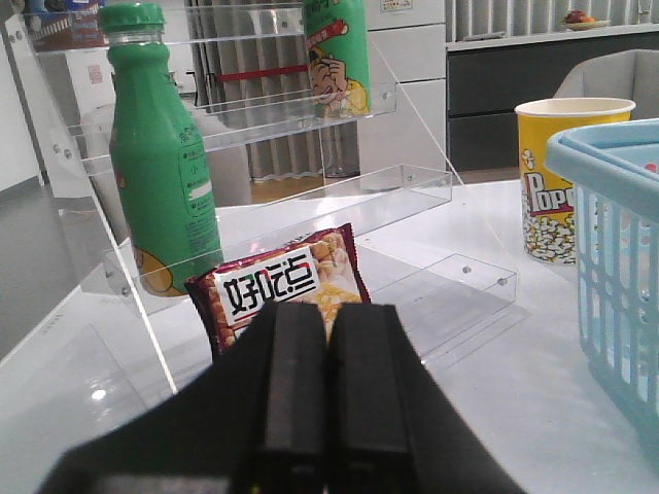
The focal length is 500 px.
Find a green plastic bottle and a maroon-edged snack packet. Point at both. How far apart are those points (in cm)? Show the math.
Green plastic bottle: at (157, 143), depth ≈ 34.6 cm
Maroon-edged snack packet: at (312, 270), depth ≈ 38.9 cm
Difference across the image ≈ 13.8 cm
Depth difference = 38.9 - 34.6 = 4.3 cm
Distance = sqrt(difference across the image^2 + depth difference^2) = sqrt(13.8^2 + 4.3^2) = 14.5 cm
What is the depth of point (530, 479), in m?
0.318
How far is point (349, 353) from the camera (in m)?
0.091
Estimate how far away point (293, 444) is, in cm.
7.1
